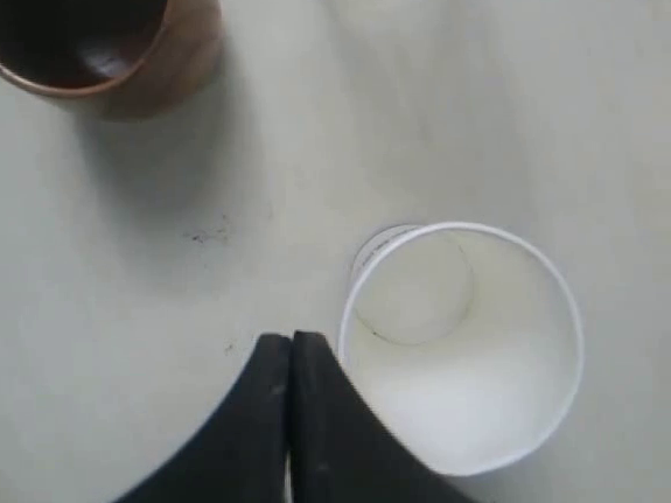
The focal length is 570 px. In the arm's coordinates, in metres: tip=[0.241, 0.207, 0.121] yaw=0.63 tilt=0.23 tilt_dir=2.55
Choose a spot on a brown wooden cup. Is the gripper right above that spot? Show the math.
Brown wooden cup: at (89, 29)
Spot straight below the gripper: (313, 250)
Gap right in the picture ≈ -0.090 m
Gap up in the picture ≈ 0.088 m
Picture right, in the arm's axes = (cos(yaw), sin(yaw)) = (cos(0.63), sin(0.63)) = (0.808, 0.589)
Picture up, in the arm's axes = (-sin(yaw), cos(yaw)) = (-0.589, 0.808)
Move = gap right × picture right + gap up × picture up = -0.090 × (0.808, 0.589) + 0.088 × (-0.589, 0.808) = (-0.125, 0.018) m
New position = tip + move = (0.241, 0.207) + (-0.125, 0.018) = (0.116, 0.225) m
Distance to move = √((-0.125)² + 0.018²) = 0.126 m
Lined up (within 0.02 m)? 0.126 ≥ 0.02, so no
